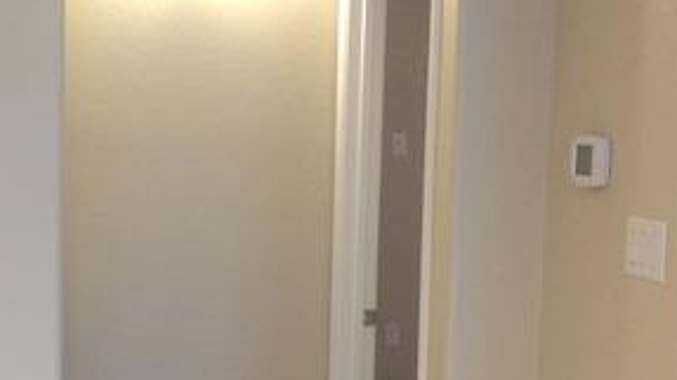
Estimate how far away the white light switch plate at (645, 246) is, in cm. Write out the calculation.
Endpoints: (646, 217), (646, 281)
True size ≈ 12.1 cm
Size in pixels = 281 - 217 = 64 px
Focal length ≈ 1220 px
Depth = focal length · true size / size in pixels = 1220 · 12.1 / 64 = 230.7 cm
